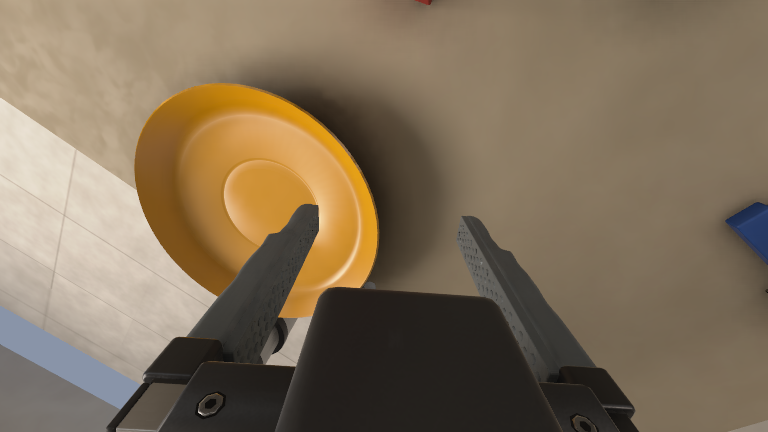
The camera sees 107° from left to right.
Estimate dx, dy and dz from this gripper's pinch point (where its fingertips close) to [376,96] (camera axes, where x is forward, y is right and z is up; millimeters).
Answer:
(92, -10, 112)

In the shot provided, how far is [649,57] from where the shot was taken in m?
0.217

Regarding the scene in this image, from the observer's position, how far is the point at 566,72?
0.752 feet

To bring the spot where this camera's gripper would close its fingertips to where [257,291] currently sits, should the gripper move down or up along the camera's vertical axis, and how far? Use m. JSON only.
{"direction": "down", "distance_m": 0.020}

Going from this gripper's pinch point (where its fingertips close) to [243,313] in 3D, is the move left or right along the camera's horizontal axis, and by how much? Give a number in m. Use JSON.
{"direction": "left", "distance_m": 0.044}

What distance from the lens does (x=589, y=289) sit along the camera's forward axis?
0.311 meters

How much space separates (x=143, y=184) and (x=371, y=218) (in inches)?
9.52

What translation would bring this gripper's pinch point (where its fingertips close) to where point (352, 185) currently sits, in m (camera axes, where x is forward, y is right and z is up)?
(0.116, -0.034, 0.034)

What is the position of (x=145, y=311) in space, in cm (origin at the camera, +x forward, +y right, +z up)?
(171.9, -141.8, -56.8)

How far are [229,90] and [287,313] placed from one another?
0.248 m

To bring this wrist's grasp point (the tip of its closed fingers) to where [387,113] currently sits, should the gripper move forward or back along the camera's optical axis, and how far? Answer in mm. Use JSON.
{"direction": "forward", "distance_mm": 97}

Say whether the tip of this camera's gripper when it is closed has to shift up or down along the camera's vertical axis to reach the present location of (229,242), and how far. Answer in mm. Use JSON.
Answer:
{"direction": "down", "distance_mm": 28}

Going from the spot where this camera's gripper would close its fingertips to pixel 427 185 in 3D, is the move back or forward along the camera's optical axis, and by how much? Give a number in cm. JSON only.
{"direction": "forward", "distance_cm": 12.1}

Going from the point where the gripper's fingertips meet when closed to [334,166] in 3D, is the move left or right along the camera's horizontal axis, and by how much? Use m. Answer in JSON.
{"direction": "left", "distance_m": 0.051}

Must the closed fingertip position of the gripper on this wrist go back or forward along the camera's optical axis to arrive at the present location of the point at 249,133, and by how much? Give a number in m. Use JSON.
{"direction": "forward", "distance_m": 0.114}

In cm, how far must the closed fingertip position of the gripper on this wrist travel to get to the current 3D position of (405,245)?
16.0

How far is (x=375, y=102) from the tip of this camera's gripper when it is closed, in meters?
0.143

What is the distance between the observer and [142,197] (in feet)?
1.003

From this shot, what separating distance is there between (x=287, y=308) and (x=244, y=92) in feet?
0.798

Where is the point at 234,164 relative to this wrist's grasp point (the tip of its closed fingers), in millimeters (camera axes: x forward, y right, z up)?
(137, -161, 59)
